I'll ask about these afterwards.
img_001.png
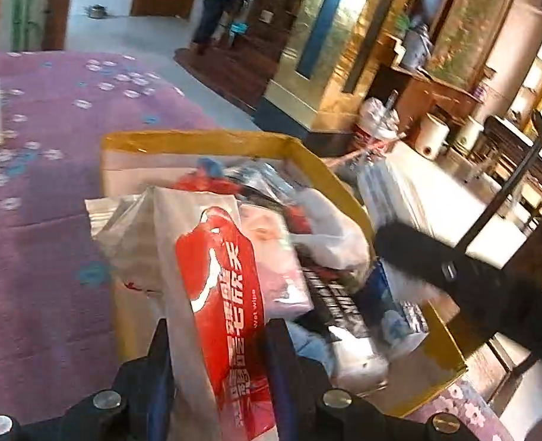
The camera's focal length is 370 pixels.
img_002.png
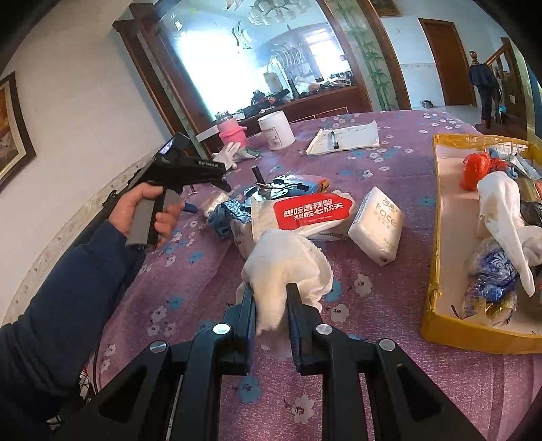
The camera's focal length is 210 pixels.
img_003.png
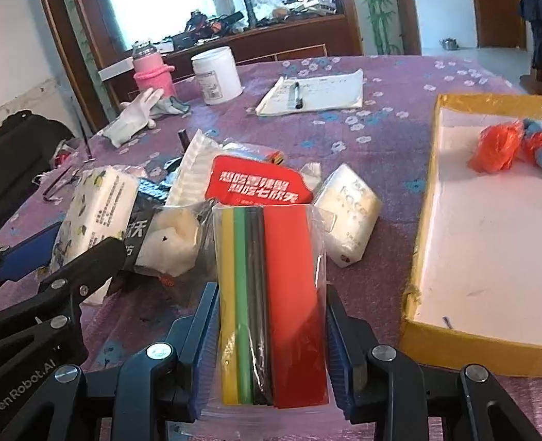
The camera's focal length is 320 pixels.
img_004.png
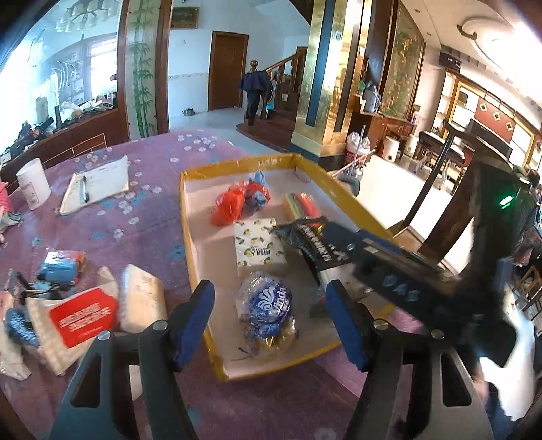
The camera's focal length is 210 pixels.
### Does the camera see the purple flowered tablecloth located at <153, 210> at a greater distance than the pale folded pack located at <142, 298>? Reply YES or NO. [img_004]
YES.

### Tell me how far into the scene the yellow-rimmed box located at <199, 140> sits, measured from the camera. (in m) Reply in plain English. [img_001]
The distance from the camera to the yellow-rimmed box located at <199, 140> comes out to 0.37 m.

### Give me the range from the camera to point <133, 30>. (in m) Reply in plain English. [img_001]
The z-distance from the camera to point <133, 30> is 3.49 m.

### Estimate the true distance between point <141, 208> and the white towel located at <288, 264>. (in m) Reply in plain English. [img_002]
A string stretched from point <141, 208> to the white towel located at <288, 264> would measure 0.22 m.

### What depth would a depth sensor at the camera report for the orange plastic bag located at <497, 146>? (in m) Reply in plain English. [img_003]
From the lens, the orange plastic bag located at <497, 146> is about 0.22 m away.

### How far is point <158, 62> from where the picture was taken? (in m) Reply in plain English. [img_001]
The distance between the lens and point <158, 62> is 2.90 m.

